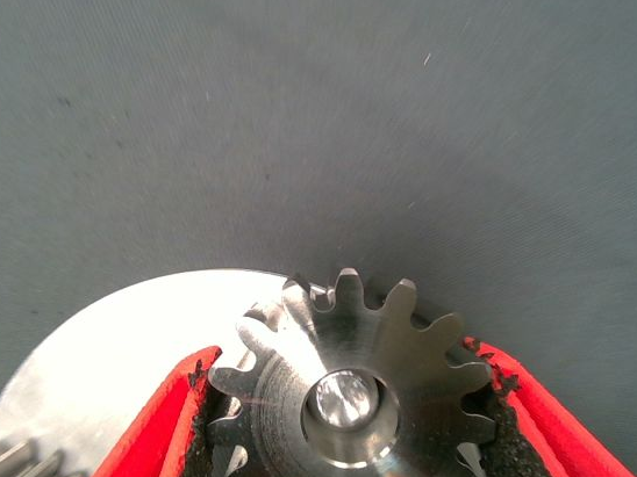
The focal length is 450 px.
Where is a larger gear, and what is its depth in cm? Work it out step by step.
Position in the image: (370, 474)
Edge pixels: (231, 398), (462, 398)
Apparent size = 462 - 231 = 231 px
Actual size ~ 3.9 cm
Distance = focal length * actual size / apparent size = 450 * 3.9 / 231 = 7.6 cm
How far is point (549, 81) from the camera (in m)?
0.122
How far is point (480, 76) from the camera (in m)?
0.122
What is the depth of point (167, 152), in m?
0.125
